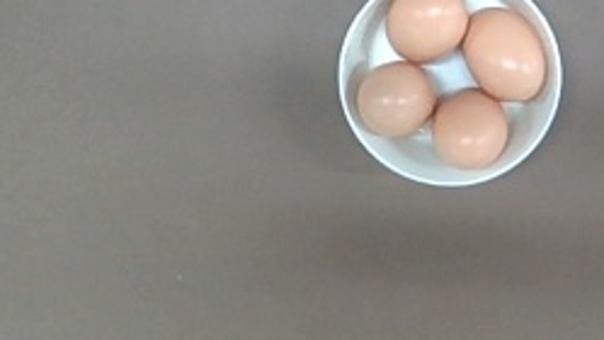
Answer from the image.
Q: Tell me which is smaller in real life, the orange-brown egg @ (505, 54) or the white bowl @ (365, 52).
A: The orange-brown egg
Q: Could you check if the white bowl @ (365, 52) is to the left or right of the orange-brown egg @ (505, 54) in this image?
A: Left
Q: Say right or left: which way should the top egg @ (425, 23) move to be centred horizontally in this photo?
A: Left
